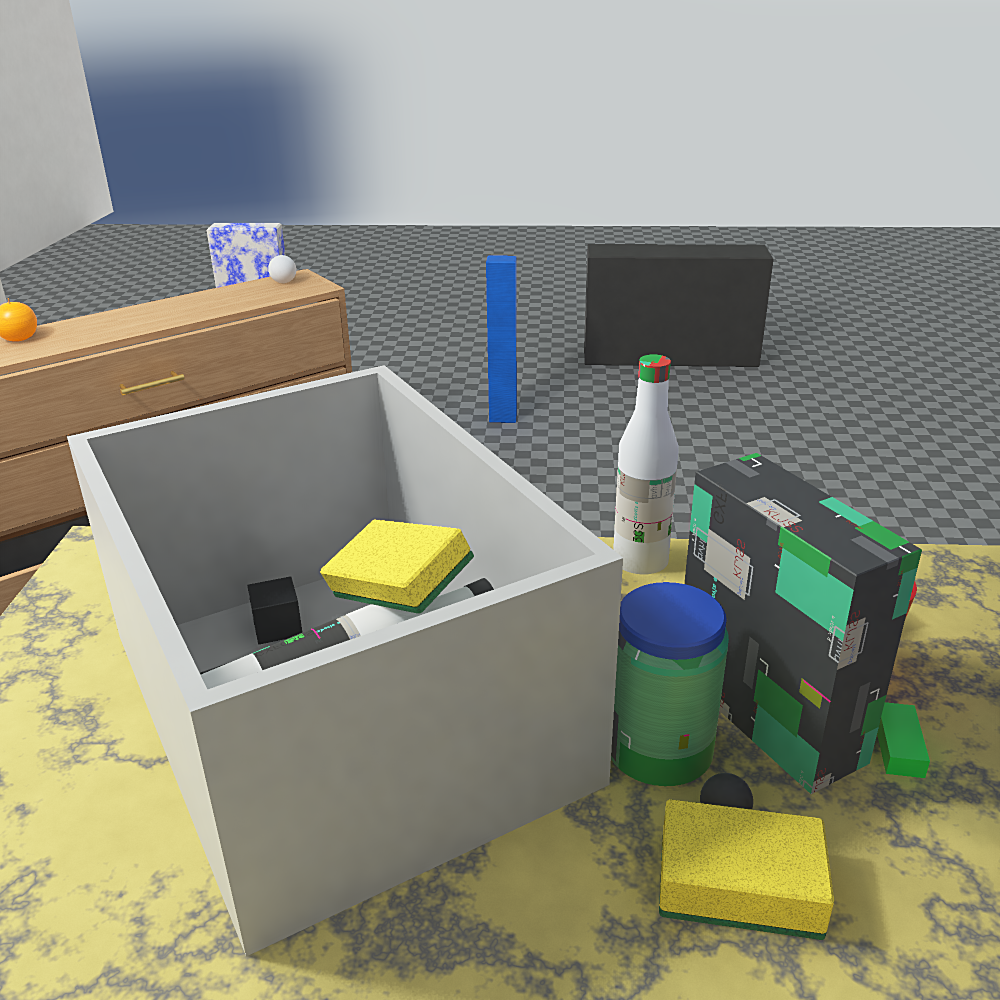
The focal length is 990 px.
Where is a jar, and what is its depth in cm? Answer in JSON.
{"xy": [668, 683], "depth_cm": 73.3}
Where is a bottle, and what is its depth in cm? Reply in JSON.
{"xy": [647, 474], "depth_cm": 98.8}
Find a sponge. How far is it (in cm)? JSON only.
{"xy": [398, 565], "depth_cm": 74.2}
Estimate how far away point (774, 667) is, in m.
0.783
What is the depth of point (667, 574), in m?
1.048
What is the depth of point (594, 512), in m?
2.719
